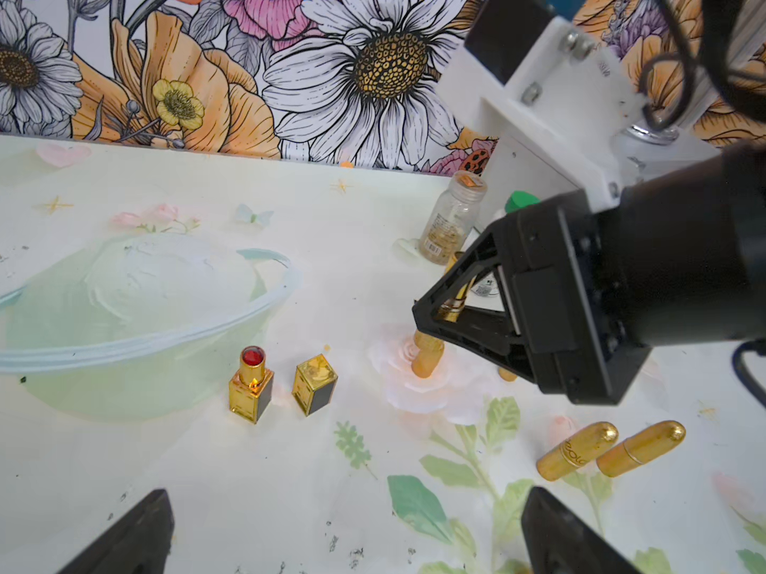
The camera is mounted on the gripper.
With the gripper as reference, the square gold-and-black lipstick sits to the left.
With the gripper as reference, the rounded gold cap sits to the right.
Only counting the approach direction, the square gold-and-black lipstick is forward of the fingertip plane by 5.2 inches.
